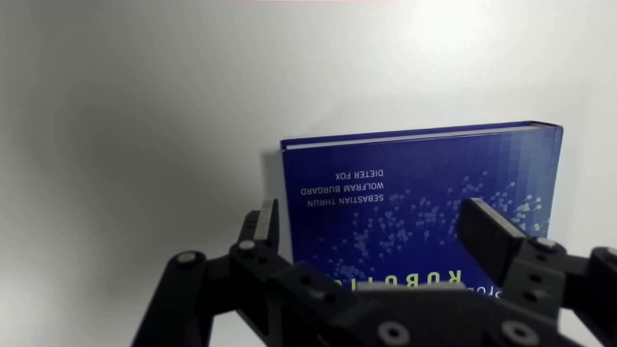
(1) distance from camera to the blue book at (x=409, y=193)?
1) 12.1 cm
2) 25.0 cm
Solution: 2)
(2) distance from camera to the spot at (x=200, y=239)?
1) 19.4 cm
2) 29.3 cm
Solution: 2)
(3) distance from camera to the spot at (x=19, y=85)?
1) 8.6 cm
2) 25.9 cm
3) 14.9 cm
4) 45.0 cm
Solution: 2)
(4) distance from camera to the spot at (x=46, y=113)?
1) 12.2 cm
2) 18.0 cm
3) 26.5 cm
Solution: 3)
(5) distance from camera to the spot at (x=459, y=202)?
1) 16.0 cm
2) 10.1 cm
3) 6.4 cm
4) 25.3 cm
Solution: 4)
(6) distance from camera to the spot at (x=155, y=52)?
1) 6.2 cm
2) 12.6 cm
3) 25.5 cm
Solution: 3)
